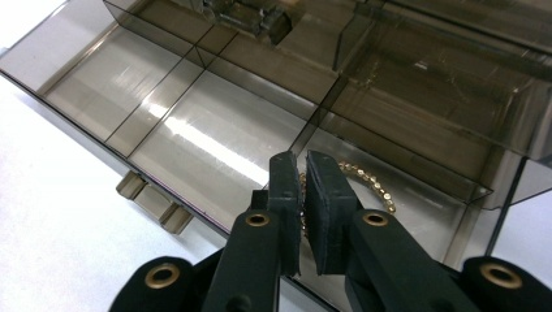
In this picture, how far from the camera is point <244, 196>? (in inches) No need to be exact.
I'd say 5in.
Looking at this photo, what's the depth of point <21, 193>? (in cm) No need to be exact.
Somewhere near 14cm.
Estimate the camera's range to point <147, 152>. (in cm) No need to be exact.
Close to 14cm.
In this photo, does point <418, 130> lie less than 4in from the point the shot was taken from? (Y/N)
N
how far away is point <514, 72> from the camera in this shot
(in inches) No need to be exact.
It's about 3in away.
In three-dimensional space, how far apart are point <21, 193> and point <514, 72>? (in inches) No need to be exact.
Approximately 8in.
